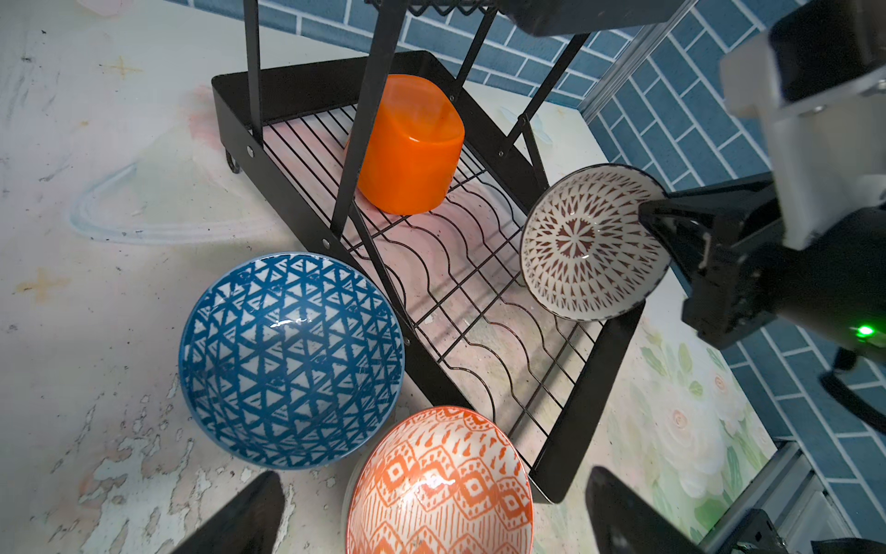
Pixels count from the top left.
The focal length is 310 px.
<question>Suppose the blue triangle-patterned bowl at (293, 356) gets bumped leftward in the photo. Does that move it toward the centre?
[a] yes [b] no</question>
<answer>b</answer>
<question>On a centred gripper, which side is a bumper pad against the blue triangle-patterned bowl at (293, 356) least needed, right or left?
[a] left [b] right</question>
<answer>b</answer>
